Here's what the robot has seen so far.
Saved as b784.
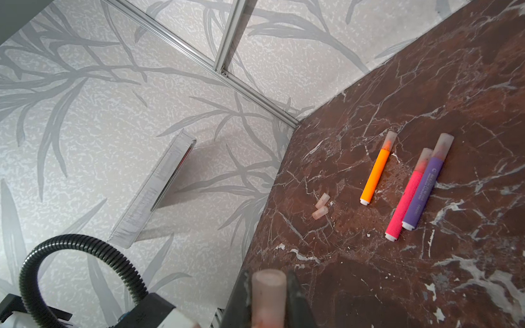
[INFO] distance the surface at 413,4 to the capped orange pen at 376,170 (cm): 36.0
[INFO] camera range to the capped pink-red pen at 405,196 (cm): 30.4
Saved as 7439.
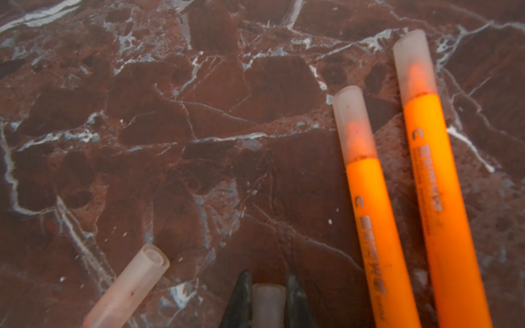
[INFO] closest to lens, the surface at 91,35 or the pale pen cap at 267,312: pale pen cap at 267,312
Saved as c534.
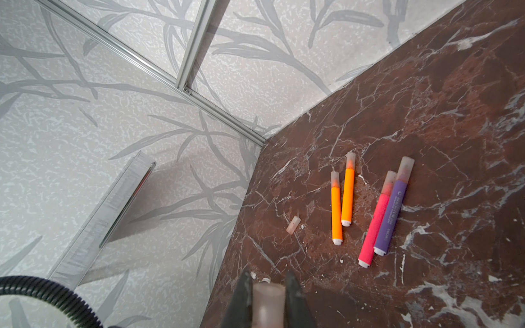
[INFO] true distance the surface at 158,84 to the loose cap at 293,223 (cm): 69.9
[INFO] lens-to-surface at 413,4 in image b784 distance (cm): 44.8
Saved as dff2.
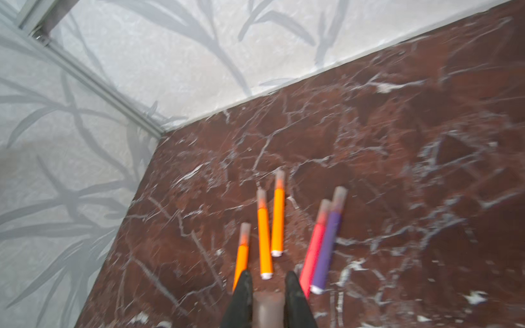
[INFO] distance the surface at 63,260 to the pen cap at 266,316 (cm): 69.7
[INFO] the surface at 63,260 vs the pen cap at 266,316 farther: surface at 63,260
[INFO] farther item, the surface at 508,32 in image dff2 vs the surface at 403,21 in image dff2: surface at 403,21 in image dff2
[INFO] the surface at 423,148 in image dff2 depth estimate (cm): 29.2
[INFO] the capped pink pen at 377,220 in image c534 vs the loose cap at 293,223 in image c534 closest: capped pink pen
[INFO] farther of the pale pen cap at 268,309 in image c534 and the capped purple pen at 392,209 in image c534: capped purple pen
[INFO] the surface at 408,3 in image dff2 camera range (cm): 38.7
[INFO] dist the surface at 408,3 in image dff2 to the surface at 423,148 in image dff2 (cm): 27.8
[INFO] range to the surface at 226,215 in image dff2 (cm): 41.7
